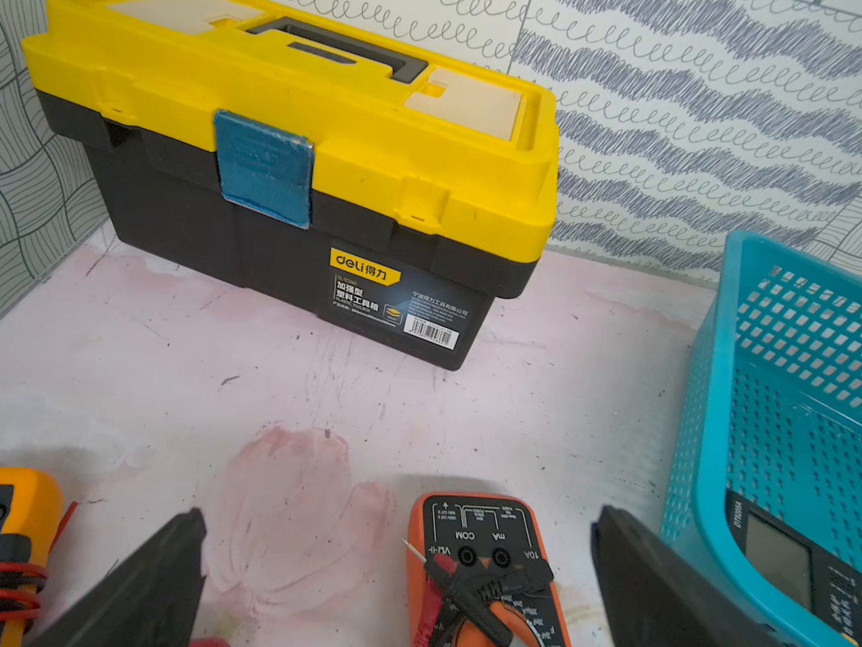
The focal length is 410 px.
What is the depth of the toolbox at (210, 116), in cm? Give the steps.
True size: about 34.6 cm
Edges: (23, 43), (543, 247)
Apparent size = sqrt((543 - 23)^2 + (247 - 43)^2) = 559 px
Depth = focal length * true size / apparent size = 410 * 34.6 / 559 = 25.4 cm
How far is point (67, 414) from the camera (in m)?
0.27
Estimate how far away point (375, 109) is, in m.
0.23
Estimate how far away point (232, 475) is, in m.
0.26
